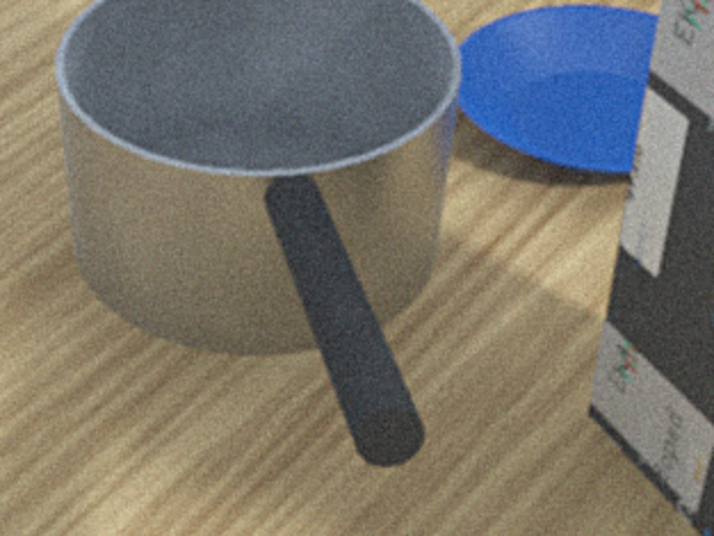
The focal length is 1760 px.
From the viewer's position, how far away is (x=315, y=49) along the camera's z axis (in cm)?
82.8

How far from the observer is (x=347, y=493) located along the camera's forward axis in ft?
2.223

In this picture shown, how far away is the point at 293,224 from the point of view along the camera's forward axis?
0.644m

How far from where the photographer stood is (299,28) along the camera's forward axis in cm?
82.3

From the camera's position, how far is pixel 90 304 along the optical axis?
756mm

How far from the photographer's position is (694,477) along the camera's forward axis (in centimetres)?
66.3

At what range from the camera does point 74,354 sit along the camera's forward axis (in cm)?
73.0

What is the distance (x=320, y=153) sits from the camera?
2.769 ft

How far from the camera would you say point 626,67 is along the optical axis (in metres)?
0.909
